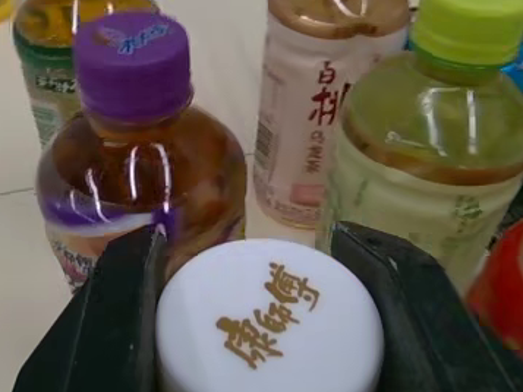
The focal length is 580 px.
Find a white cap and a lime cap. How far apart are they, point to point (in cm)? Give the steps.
White cap: at (271, 332), depth: about 7.6 cm
Lime cap: at (476, 3), depth: about 15.3 cm
Gap across the image: about 9.3 cm
Depth gap = 15.3 - 7.6 = 7.7 cm
Straight-line distance = sqrt(gap across the image^2 + depth gap^2) = sqrt(9.3^2 + 7.7^2) = 12.1 cm
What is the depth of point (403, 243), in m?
0.084
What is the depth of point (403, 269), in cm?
7.7
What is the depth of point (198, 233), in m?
0.155
